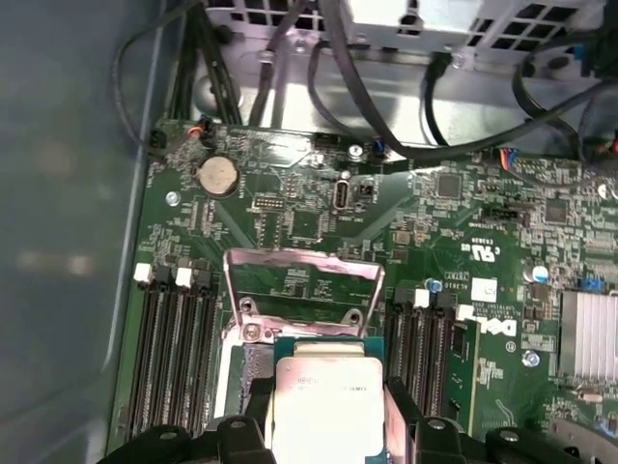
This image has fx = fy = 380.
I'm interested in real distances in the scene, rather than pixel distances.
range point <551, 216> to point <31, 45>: 23.9 cm
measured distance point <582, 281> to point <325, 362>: 14.7 cm
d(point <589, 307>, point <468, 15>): 15.3 cm
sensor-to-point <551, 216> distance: 20.3 cm
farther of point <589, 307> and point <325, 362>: Point <589, 307>
